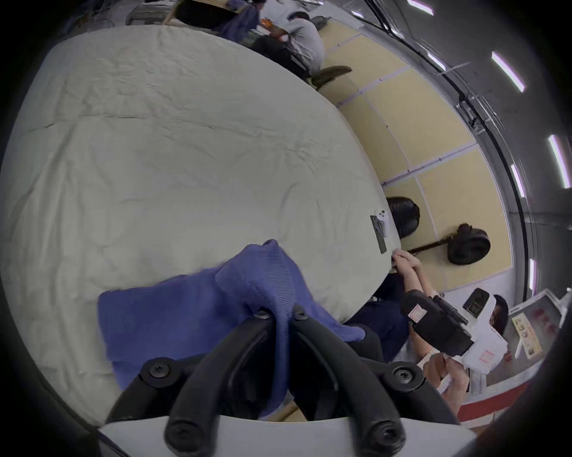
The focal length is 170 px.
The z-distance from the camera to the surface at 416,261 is 665 millimeters.
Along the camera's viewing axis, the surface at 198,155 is 218 millimeters out.
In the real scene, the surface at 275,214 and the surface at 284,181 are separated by 82 millimeters, point to point.
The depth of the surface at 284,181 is 327 millimeters.
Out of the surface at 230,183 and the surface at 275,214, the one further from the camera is the surface at 275,214.
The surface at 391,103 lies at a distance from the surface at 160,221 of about 1804 millimeters.
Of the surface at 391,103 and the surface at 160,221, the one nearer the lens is the surface at 160,221.
